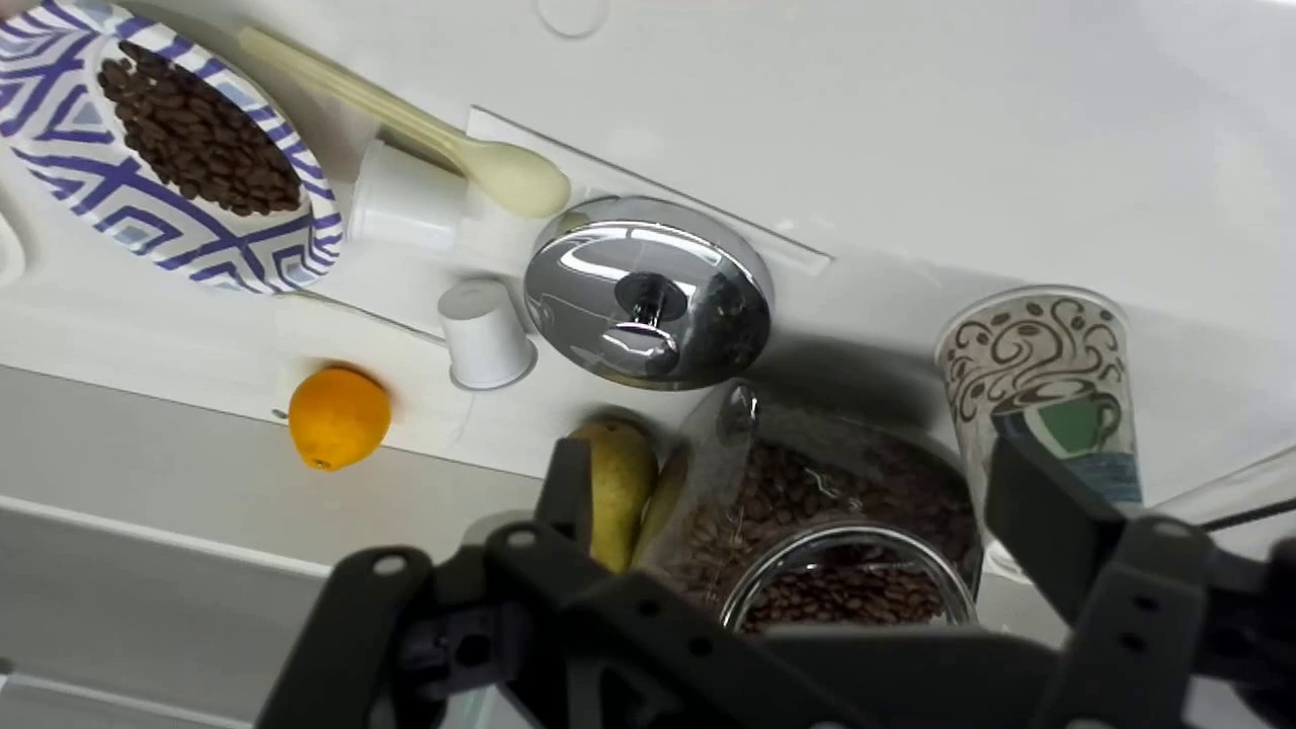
the pear at (619, 491) to the white pod at (486, 334) straight line - 5 in
farther of the pear at (619, 491) and the white pod at (486, 334) - The pear
depth reading for the patterned bowl at (132, 219) - 15 in
distance the pale spoon at (517, 176) to the silver lid at (648, 294) - 3 in
